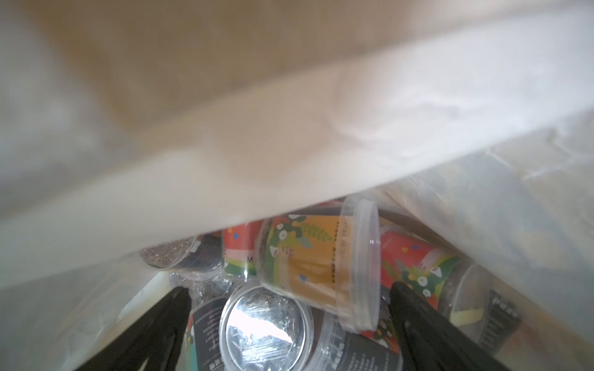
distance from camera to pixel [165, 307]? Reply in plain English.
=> Maybe 8.0 centimetres.
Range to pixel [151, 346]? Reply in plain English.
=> I'd say 7.2 centimetres.
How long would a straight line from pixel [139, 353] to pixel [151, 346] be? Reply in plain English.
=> That's roughly 0.6 centimetres.
